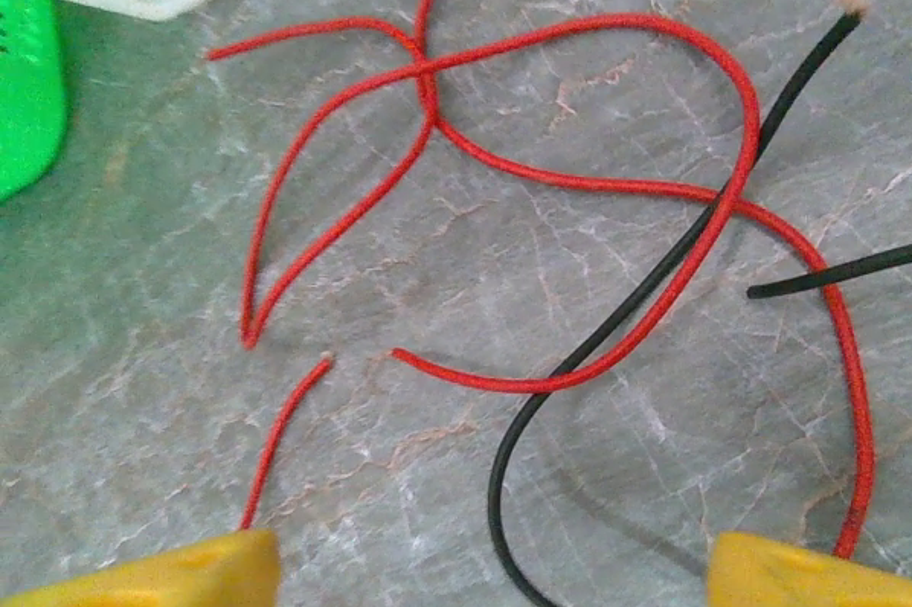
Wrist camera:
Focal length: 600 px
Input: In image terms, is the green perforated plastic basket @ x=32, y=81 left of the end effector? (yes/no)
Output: Yes.
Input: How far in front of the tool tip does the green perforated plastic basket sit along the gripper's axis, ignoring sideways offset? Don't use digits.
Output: Nineteen centimetres.
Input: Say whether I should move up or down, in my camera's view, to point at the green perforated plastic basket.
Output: Up.
